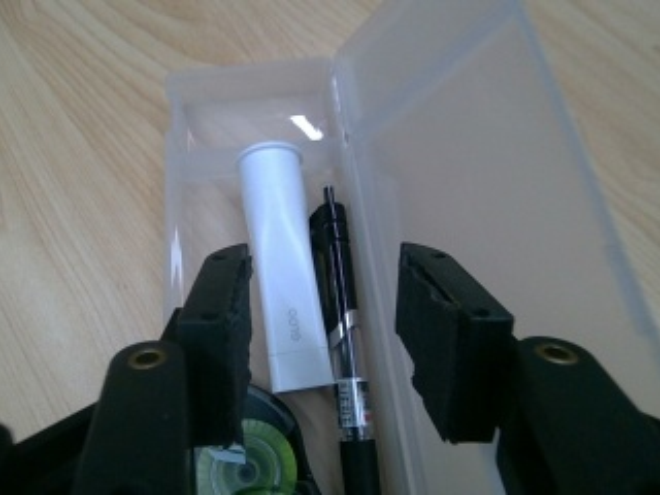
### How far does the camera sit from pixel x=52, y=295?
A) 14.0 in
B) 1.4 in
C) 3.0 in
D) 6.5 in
D

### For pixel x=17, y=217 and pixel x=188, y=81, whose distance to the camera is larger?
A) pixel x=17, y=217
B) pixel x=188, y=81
B

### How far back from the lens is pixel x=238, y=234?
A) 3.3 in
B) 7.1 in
B

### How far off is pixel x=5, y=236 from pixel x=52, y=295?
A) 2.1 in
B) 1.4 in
B

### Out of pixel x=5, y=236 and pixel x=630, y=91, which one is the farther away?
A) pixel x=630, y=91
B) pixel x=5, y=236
A

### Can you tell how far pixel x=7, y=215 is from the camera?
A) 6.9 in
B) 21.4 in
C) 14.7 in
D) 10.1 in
A

